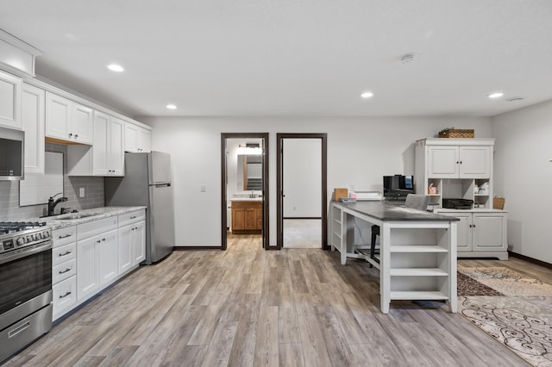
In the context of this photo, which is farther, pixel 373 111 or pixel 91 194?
pixel 373 111

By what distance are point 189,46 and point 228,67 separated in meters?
0.52

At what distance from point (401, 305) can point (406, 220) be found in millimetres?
941

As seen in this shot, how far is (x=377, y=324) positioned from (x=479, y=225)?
10.7 feet

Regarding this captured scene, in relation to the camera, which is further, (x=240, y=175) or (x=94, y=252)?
(x=240, y=175)

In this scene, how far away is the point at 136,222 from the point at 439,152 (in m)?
4.92

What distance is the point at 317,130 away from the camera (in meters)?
5.23

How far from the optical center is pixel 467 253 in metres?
4.64

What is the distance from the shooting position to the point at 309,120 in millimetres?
5227

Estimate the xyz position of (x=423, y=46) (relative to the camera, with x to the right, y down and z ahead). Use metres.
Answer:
(1.27, -1.19, 2.45)

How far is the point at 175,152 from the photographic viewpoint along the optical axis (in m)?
5.17

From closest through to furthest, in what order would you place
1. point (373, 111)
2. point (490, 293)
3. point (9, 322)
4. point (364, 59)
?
point (9, 322) → point (364, 59) → point (490, 293) → point (373, 111)

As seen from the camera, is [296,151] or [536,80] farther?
[296,151]

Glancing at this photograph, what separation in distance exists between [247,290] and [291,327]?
3.12 ft

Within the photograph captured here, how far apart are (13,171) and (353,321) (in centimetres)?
317

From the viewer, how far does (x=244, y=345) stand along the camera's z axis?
2.21 m

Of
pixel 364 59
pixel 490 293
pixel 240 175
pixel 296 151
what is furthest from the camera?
pixel 296 151

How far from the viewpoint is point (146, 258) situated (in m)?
4.28

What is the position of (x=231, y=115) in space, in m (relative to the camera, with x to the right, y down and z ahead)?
(-0.79, -1.22, 5.04)

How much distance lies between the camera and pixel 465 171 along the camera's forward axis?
190 inches

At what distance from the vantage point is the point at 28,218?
117 inches

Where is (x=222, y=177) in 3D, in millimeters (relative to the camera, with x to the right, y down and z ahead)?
(-983, -102, 5176)

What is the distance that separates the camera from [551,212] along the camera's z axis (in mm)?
4156
